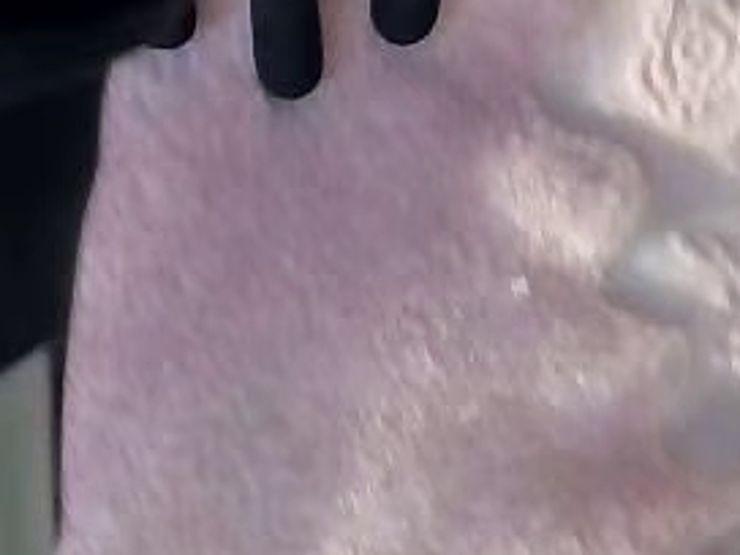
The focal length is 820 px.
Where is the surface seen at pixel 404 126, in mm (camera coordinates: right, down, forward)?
(8, -34, 180)

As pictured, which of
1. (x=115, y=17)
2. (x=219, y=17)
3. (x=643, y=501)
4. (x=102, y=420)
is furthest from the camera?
(x=643, y=501)

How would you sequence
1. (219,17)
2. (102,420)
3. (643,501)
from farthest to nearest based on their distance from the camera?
(643,501) → (102,420) → (219,17)

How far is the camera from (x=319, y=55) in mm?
162

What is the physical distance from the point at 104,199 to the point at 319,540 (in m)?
0.094

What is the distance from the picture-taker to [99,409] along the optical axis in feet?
0.567

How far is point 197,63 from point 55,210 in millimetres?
99

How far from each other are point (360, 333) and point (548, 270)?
5.0cm

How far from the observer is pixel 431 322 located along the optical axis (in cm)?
20.0

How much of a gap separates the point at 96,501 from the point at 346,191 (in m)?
0.085

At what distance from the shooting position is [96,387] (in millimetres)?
171

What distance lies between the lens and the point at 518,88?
188 mm

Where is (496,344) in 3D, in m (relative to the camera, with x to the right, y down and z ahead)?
(0.031, 0.016, 0.207)

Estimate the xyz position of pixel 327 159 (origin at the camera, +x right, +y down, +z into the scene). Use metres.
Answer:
(-0.009, -0.026, 0.175)

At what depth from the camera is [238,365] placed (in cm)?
18.4

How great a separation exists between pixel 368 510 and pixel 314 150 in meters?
0.087

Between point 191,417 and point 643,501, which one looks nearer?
point 191,417

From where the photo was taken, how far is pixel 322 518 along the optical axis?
0.648 feet

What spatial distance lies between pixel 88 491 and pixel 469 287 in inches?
3.81

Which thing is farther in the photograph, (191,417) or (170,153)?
(191,417)

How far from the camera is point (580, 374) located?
21.6 cm

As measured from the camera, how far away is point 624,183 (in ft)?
0.671

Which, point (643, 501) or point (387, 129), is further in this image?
point (643, 501)
